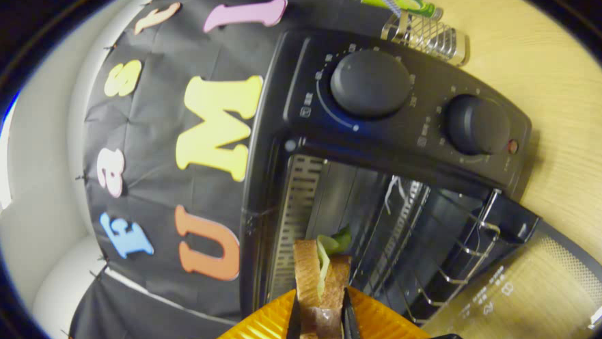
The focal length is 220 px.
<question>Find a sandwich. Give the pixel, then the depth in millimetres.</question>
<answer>322,294, 104 millimetres</answer>
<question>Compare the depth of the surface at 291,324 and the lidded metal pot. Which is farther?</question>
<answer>not visible</answer>
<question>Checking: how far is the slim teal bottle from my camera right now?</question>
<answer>not in the image</answer>
